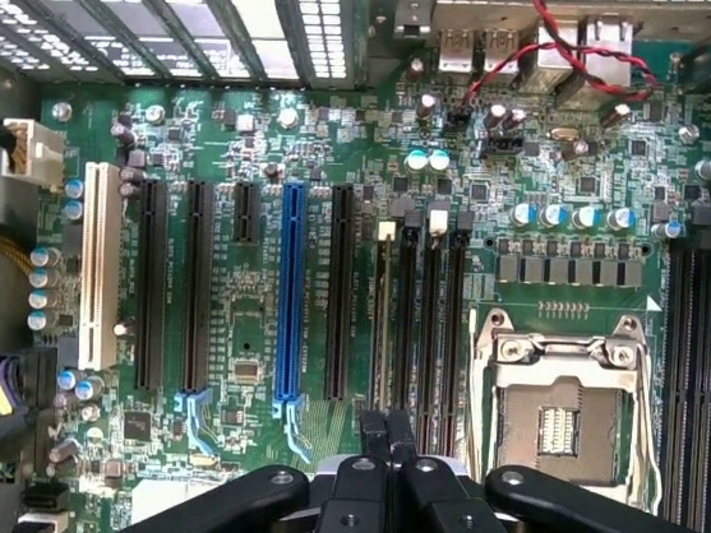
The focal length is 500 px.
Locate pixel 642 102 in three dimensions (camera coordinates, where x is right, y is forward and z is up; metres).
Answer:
(0.121, 0.216, 0.069)

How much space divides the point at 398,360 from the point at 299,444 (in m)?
0.055

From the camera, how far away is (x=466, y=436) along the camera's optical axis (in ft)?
0.690

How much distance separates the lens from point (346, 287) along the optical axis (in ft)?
0.682

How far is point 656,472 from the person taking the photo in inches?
8.10

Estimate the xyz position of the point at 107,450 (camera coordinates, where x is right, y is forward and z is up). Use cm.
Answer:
(-10.9, 21.5, -8.1)

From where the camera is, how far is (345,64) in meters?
0.190

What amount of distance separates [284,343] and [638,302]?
150mm

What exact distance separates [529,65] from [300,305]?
0.131 m

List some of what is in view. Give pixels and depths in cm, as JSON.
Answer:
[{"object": "open processor socket", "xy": [562, 411], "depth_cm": 21.1}, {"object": "motherboard", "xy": [255, 139], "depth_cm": 21.7}]

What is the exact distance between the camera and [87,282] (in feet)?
0.660

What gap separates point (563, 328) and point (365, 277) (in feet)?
0.284

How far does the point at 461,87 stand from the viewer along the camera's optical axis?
0.707ft

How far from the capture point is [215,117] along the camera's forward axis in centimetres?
21.8

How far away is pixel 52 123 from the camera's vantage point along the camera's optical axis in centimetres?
21.8
